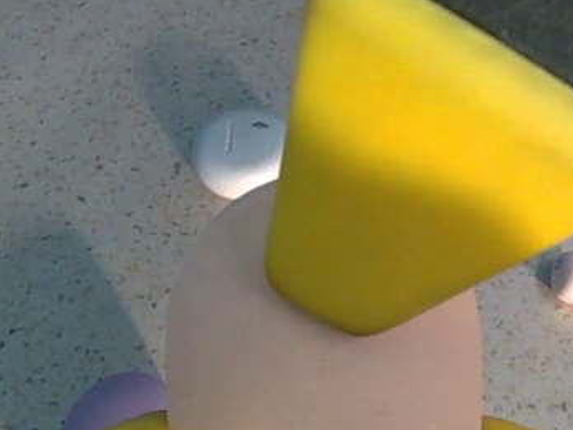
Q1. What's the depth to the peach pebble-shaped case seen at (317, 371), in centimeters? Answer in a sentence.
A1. The depth is 7.7 centimetres.

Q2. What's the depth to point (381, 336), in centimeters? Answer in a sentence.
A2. The depth is 7.7 centimetres.

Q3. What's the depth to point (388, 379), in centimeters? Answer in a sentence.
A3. The depth is 7.7 centimetres.

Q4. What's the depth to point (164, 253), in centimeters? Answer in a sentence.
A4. The depth is 28.5 centimetres.

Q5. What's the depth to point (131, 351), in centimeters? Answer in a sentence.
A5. The depth is 25.7 centimetres.

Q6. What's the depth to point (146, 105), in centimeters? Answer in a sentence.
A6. The depth is 34.4 centimetres.

